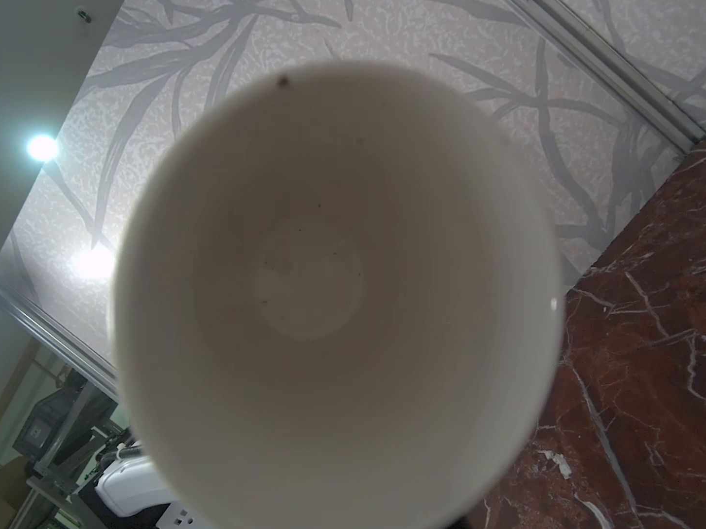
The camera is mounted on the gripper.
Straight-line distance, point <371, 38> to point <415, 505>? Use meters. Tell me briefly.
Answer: Straight-line distance, point <371, 38> to point <415, 505>: 0.683 m.
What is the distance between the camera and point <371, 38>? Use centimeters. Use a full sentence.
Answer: Measured from the camera, point <371, 38> is 59.9 cm away.
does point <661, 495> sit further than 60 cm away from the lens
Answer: no
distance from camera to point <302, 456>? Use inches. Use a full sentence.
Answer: Point <302, 456> has a depth from the camera of 2.9 in.
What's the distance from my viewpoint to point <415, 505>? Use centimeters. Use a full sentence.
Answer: In camera coordinates, point <415, 505> has a depth of 5.9 cm.
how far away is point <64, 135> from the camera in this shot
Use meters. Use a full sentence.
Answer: Point <64, 135> has a depth from the camera of 0.666 m.
